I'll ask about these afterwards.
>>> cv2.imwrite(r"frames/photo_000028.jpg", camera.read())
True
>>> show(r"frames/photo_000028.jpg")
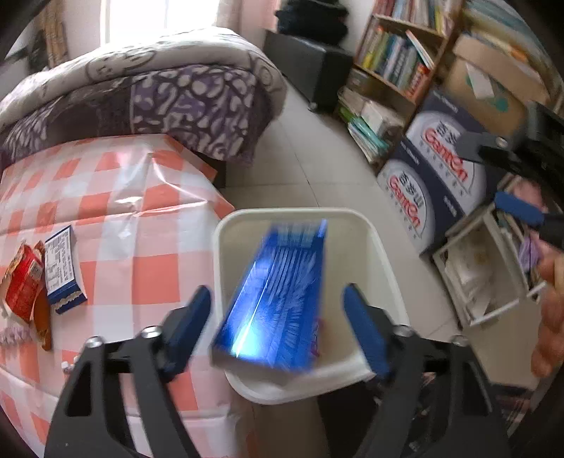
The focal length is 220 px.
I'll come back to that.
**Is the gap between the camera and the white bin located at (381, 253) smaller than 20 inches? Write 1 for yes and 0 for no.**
1

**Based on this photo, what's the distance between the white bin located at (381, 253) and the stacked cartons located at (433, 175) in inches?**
19 inches

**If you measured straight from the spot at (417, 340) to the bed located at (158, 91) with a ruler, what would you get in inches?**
20 inches

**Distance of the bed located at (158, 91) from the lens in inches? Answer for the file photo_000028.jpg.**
13 inches

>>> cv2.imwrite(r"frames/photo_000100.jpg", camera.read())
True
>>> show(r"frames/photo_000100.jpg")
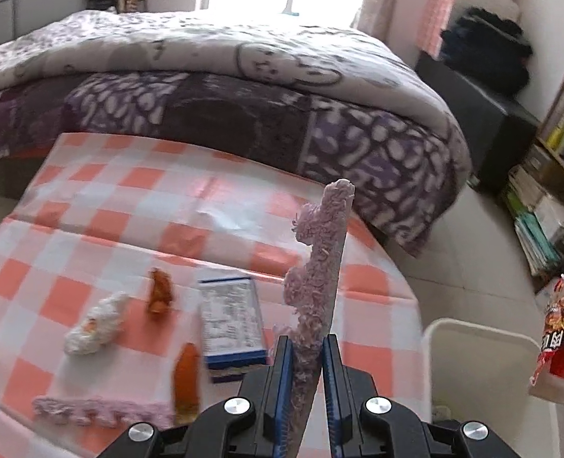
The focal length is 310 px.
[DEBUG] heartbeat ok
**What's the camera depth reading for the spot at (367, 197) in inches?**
21 inches

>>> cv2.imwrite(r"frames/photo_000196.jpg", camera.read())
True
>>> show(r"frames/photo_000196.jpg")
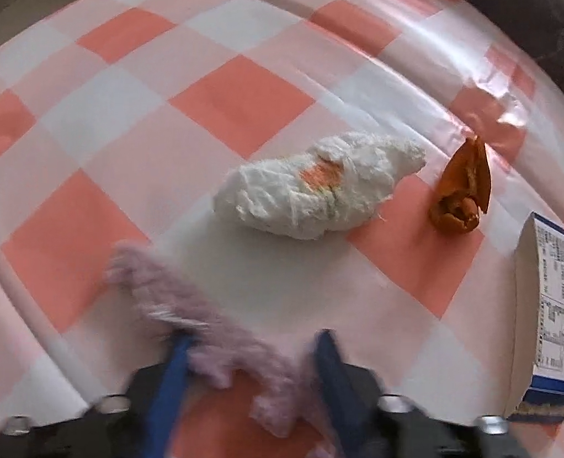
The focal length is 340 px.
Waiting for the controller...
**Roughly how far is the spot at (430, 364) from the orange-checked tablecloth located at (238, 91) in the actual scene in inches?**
7 inches

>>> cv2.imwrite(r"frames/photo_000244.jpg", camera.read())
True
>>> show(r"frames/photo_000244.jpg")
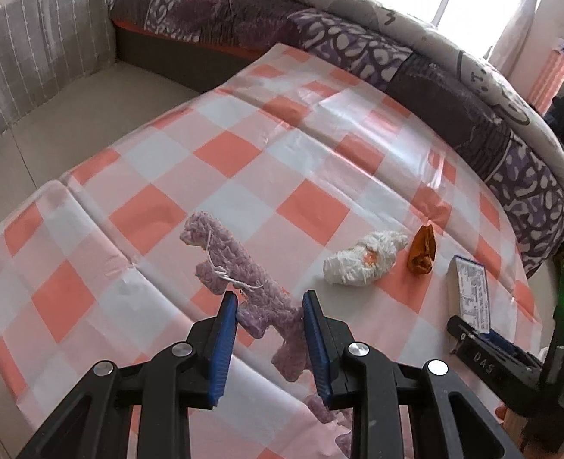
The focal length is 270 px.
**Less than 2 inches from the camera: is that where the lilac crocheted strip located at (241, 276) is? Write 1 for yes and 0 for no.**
0

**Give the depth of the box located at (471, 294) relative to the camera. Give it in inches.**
9 inches

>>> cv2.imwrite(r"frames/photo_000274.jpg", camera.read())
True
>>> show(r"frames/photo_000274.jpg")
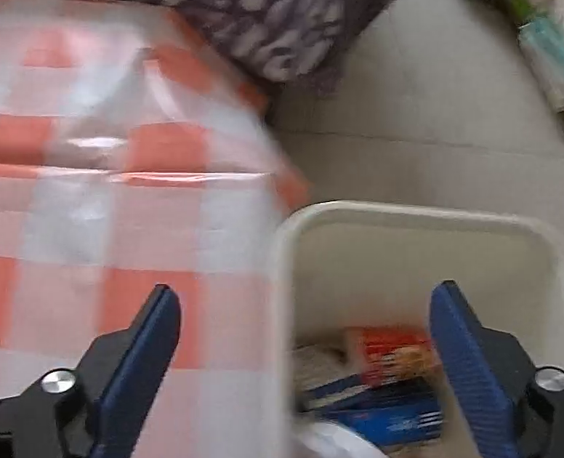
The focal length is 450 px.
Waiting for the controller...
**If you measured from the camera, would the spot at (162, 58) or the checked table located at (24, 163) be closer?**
the checked table located at (24, 163)

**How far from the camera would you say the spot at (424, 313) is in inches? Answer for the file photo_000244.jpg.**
9 inches

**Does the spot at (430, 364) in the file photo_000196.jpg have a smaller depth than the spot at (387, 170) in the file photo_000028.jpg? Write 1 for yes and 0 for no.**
1

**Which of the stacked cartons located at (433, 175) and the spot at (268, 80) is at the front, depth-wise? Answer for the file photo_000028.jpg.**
the spot at (268, 80)

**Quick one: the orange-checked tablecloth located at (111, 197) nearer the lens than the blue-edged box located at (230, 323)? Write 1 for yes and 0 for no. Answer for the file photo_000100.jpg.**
0

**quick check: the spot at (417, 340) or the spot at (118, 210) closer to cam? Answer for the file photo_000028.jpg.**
the spot at (417, 340)

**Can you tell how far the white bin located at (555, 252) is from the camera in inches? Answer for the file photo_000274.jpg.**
12 inches

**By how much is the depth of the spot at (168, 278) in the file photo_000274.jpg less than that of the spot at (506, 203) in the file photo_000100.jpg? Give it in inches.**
31 inches

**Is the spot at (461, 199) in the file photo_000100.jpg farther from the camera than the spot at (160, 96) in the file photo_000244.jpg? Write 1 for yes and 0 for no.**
1

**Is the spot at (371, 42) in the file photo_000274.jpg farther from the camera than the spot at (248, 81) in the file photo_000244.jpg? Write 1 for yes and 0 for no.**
1

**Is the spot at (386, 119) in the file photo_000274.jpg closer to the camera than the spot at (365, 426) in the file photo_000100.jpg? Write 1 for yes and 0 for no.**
0

